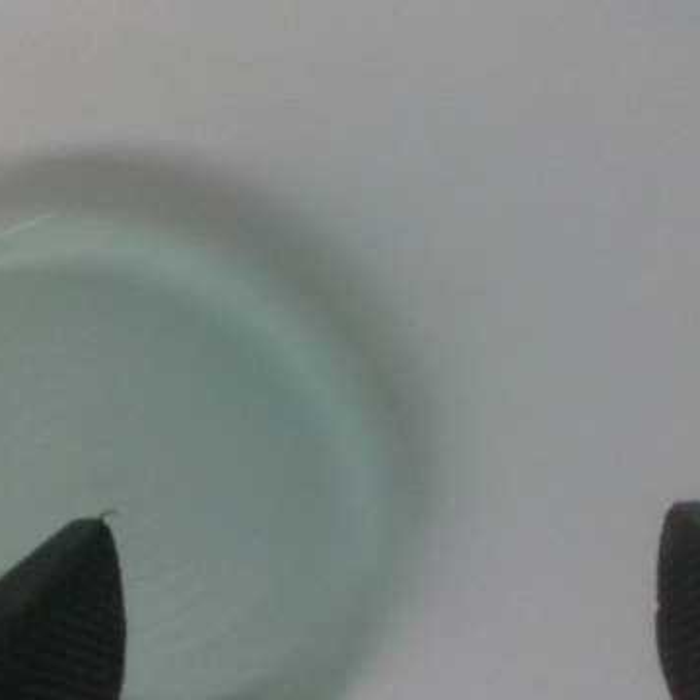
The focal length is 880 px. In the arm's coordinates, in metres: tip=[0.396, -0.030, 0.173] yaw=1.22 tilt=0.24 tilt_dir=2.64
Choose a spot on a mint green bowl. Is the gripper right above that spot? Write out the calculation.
Mint green bowl: at (70, 370)
Where the gripper would land: (359, 385)
Offset right in the image ≈ -0.089 m
Offset up in the image ≈ 0.008 m
Image right, in the arm's axes = (cos(yaw), sin(yaw)) = (cos(1.22), sin(1.22)) = (0.344, 0.939)
Image up, in the arm's axes = (-sin(yaw), cos(yaw)) = (-0.939, 0.344)
Move = offset right × image right + offset up × image up = -0.089 × (0.344, 0.939) + 0.008 × (-0.939, 0.344) = (-0.038, -0.081) m
Goal = tip + move = (0.396, -0.030) + (-0.038, -0.081) = (0.358, -0.111) m
Length of the move = √((-0.038)² + (-0.081)²) = 0.089 m
Lined up (within 0.02 m)? 0.089 ≥ 0.02, so no
